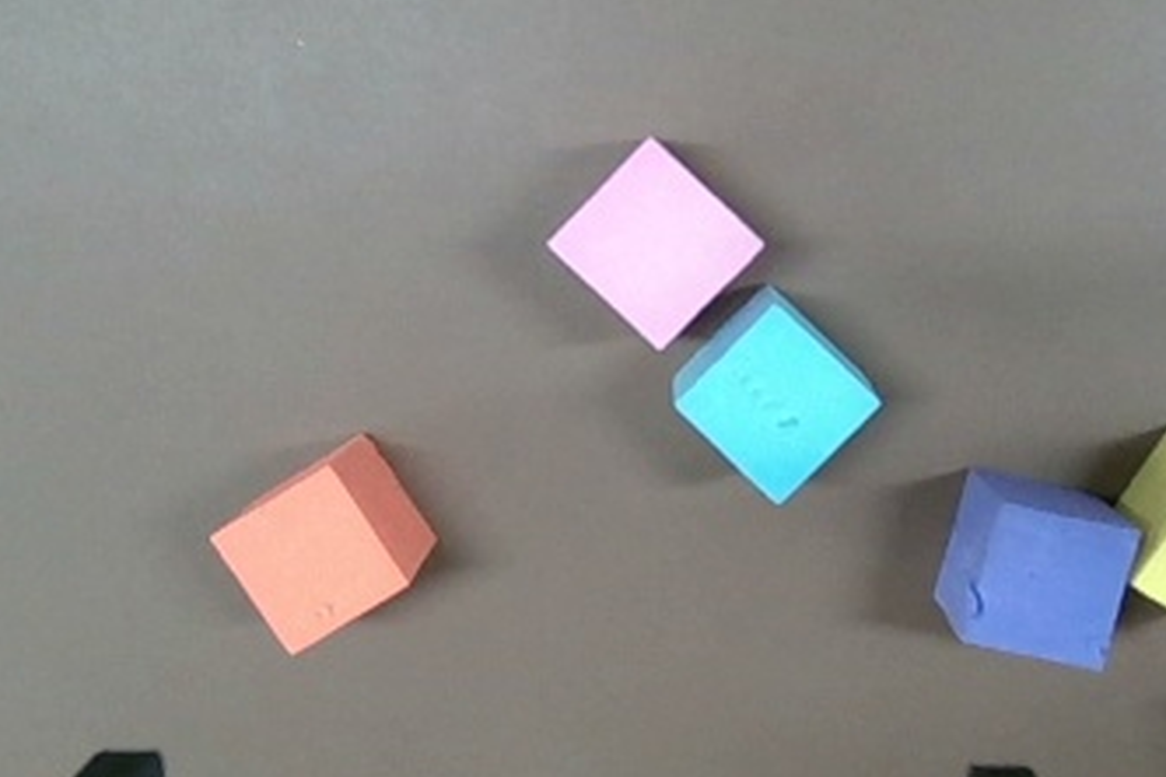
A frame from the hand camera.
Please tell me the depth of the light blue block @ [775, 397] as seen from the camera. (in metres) 0.54 metres
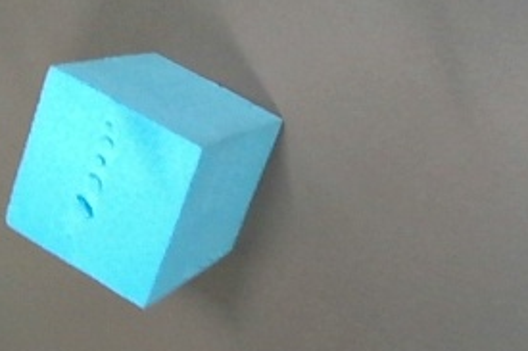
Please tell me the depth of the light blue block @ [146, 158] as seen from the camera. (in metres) 0.23 metres
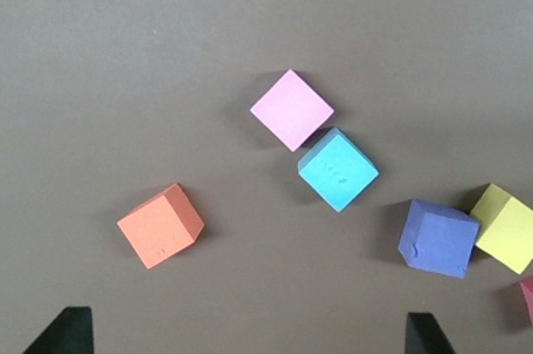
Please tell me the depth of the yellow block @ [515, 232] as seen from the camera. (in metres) 0.55 metres
